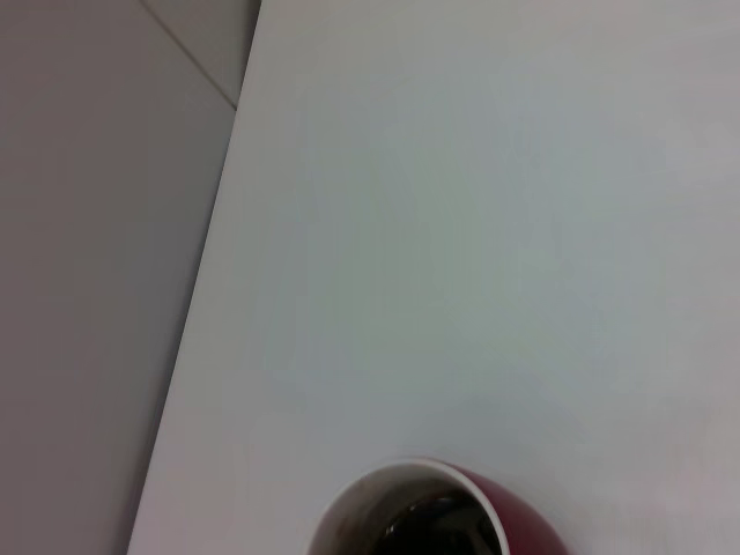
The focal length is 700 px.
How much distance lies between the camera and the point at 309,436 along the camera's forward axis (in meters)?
0.395

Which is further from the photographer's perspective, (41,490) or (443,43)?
(443,43)

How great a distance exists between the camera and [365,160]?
0.483m

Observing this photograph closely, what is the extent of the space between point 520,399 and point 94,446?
23.8 cm

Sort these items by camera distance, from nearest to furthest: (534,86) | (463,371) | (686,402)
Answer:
(686,402) < (463,371) < (534,86)

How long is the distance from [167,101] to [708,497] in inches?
16.69

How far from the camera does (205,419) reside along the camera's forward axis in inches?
17.28

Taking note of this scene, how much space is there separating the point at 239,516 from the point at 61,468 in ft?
0.320

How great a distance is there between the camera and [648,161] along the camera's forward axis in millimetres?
372

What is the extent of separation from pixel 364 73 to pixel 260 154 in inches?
3.95

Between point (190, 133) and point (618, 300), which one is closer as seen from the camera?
point (618, 300)

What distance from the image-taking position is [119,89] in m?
0.473

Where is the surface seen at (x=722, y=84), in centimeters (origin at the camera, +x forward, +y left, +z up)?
(37.3, -18.8, 10.3)

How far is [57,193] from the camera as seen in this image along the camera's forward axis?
16.12 inches

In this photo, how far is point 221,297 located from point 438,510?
23.3 cm

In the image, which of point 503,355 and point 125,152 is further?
point 125,152

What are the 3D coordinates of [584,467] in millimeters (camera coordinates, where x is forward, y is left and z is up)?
(313, -98, -83)

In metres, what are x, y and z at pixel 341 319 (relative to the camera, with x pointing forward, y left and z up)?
(0.425, 0.012, -0.024)

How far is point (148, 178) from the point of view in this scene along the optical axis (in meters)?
0.484

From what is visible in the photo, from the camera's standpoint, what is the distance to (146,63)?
0.503m

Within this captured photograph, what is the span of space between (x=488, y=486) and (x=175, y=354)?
0.812ft

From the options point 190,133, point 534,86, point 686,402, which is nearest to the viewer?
point 686,402

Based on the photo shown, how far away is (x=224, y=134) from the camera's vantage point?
0.578m
